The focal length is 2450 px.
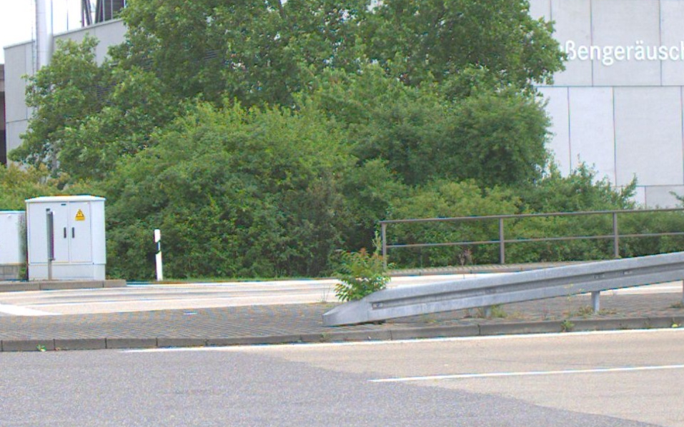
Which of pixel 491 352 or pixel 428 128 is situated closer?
pixel 491 352

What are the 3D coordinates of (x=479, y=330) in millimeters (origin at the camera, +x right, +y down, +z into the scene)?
(1394, 1175, 24953)

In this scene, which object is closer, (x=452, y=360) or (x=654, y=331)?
(x=452, y=360)

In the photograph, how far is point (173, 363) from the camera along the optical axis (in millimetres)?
21698

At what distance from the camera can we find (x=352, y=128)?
54208 millimetres

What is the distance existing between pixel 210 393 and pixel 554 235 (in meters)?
32.7

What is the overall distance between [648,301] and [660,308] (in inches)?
59.4

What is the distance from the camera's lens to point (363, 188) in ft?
170

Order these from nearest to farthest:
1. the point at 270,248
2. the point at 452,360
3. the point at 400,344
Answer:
the point at 452,360, the point at 400,344, the point at 270,248

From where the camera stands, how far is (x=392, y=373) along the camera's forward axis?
2042 cm

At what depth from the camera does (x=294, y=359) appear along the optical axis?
72.5 feet

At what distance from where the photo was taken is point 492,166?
53676 mm

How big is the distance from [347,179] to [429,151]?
122 inches

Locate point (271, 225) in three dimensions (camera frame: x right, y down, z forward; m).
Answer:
(-1.46, 0.25, 51.26)

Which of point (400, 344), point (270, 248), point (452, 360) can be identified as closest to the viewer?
point (452, 360)

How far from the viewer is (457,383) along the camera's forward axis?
64.1 feet

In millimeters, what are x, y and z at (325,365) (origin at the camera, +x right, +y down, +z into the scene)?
(-141, 1305, 21166)

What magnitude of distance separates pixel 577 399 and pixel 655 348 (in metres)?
5.60

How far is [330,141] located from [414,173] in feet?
6.74

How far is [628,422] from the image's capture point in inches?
635

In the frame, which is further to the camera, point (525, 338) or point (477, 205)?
point (477, 205)

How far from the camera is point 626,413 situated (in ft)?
54.9

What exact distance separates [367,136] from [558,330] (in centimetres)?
2660
